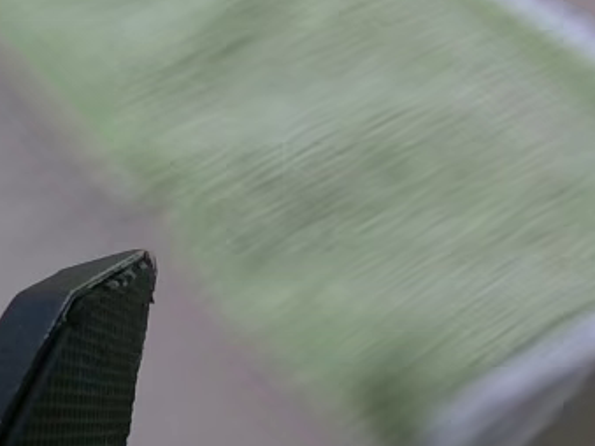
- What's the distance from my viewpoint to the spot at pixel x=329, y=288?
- That's 164 millimetres.
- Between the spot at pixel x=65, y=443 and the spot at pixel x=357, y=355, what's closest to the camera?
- That's the spot at pixel x=65, y=443.
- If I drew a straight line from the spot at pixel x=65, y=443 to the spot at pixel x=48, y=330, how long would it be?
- About 11 millimetres.
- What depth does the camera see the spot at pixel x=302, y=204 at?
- It's about 176 millimetres away.
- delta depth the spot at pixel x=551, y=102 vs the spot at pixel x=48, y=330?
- Something like 116 millimetres.
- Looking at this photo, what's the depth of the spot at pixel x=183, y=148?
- Approximately 192 millimetres.
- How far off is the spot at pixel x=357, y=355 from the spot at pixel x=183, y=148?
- About 77 millimetres, straight-line.
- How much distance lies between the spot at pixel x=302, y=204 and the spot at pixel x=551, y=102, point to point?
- It comes to 74 millimetres.
